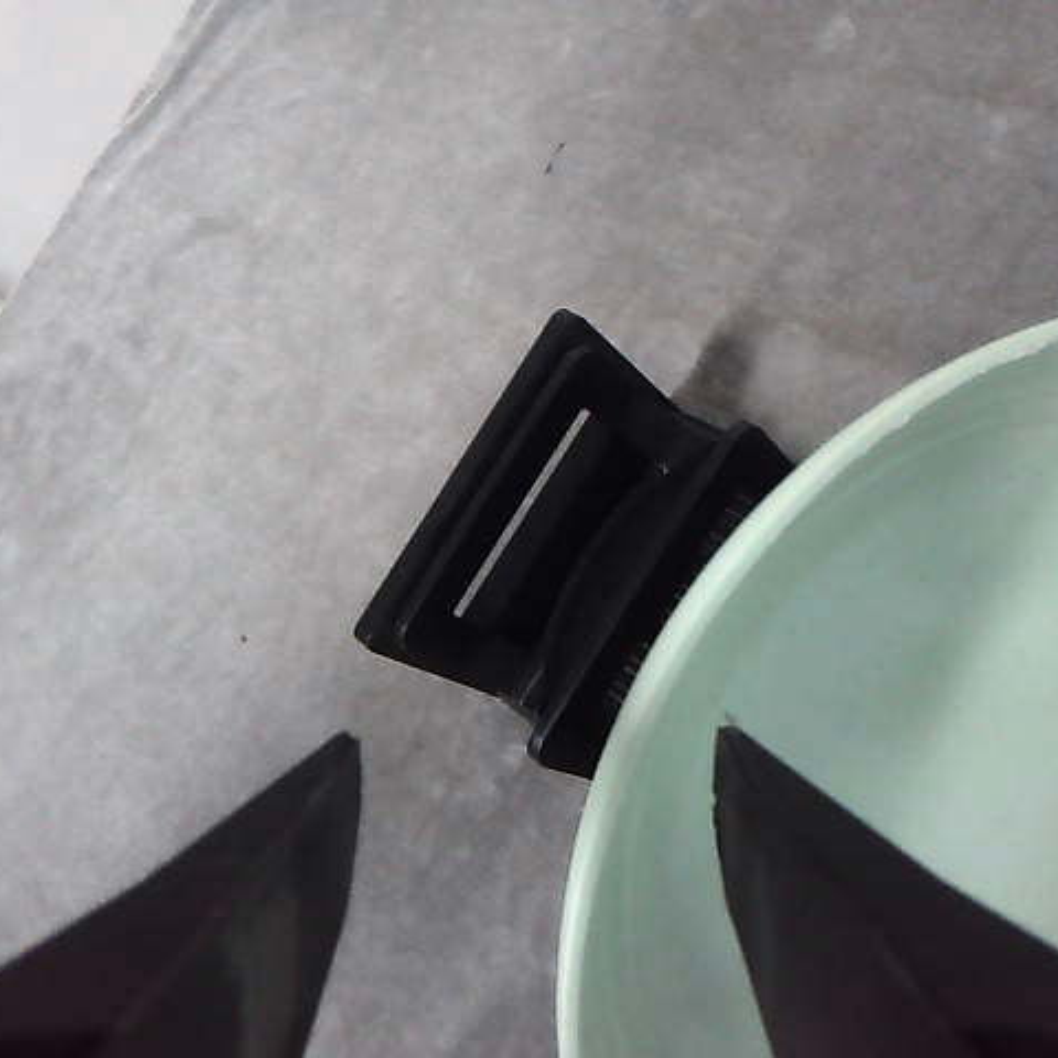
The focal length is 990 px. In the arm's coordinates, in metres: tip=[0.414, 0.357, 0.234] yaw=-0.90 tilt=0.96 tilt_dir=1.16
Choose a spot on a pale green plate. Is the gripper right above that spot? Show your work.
Pale green plate: at (962, 618)
Going straight down, the gripper lands at: (621, 792)
Offset right in the picture ≈ 0.037 m
Offset up in the picture ≈ 0.039 m
Picture right, in the arm's axes = (cos(yaw), sin(yaw)) = (cos(-0.90), sin(-0.90)) = (0.622, -0.783)
Picture up, in the arm's axes = (-sin(yaw), cos(yaw)) = (0.783, 0.622)
Move = offset right × picture right + offset up × picture up = 0.037 × (0.622, -0.783) + 0.039 × (0.783, 0.622) = (0.054, -0.005) m
Target = tip + move = (0.414, 0.357) + (0.054, -0.005) = (0.468, 0.352) m
Length of the move = √(0.054² + (-0.005)²) = 0.054 m
Lined up (within 0.02 m)? 0.054 ≥ 0.02, so no
